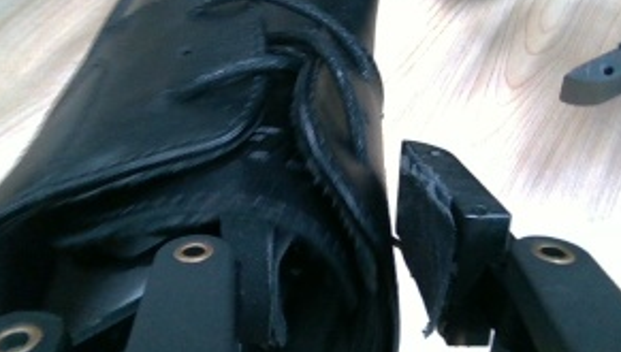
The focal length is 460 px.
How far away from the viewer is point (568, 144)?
24.3 centimetres

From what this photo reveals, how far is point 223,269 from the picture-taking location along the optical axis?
6.9 cm

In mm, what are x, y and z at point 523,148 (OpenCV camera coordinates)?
(106, -14, 232)

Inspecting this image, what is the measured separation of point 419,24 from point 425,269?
0.584 ft

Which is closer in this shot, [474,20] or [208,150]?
[208,150]

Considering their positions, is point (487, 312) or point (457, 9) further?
point (457, 9)

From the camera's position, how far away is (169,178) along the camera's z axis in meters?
0.078

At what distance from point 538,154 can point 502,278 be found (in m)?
0.180

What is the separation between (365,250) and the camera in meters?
0.093

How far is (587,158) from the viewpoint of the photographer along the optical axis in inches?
9.60

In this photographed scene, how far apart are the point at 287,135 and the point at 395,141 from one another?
126mm

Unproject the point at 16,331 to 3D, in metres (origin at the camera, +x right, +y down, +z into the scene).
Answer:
(-0.038, 0.020, 0.058)

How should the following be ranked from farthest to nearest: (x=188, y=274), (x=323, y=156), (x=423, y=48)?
1. (x=423, y=48)
2. (x=323, y=156)
3. (x=188, y=274)

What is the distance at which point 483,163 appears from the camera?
0.221 meters

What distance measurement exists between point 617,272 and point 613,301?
19.5 cm

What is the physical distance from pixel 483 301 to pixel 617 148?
0.222 metres

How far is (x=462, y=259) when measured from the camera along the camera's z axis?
0.078 meters

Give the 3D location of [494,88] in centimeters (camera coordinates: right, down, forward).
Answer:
(9.4, -4.5, 23.9)

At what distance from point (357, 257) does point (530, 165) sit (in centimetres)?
17.0

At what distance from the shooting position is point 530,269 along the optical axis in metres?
0.071

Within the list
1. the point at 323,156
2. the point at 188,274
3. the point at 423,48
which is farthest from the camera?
the point at 423,48

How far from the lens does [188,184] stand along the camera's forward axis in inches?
3.07
